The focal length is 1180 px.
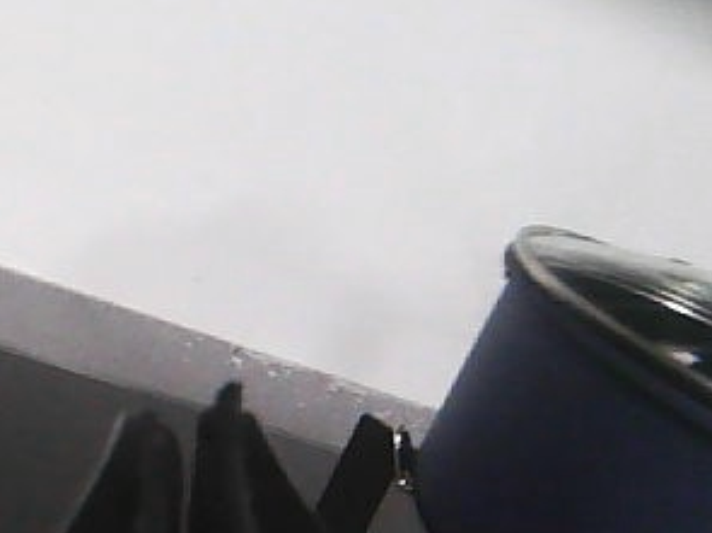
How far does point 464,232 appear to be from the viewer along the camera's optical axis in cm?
64.3

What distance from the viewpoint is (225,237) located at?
1.984 feet

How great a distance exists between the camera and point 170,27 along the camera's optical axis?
55.2 cm

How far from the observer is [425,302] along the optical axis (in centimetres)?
65.4

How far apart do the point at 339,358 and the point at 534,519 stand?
1.050 feet

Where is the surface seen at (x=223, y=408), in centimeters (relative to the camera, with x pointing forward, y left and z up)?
(10.4, 1.2, -1.2)

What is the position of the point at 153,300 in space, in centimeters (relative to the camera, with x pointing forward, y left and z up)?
(60.7, 10.4, -1.8)

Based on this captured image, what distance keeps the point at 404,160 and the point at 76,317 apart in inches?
7.33

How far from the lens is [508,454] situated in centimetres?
34.9

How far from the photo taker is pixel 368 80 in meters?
0.59

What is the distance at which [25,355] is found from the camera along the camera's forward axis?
49.5 centimetres

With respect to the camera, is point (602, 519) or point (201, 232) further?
point (201, 232)

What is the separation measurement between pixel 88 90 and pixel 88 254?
8.6 cm

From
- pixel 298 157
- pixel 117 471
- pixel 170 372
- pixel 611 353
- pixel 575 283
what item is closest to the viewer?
pixel 117 471

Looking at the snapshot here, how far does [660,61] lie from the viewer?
2.087 feet

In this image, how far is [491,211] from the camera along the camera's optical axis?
0.64 metres

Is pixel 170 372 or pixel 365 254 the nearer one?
pixel 170 372

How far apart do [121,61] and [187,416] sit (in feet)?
0.56

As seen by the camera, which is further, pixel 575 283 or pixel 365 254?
pixel 365 254

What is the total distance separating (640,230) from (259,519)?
0.61 m

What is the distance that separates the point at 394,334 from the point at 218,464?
0.56 m

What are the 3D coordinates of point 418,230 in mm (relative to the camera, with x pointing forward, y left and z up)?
(635, -33, 19)

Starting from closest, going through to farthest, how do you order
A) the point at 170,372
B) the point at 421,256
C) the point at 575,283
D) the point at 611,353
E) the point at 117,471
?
1. the point at 117,471
2. the point at 611,353
3. the point at 575,283
4. the point at 170,372
5. the point at 421,256
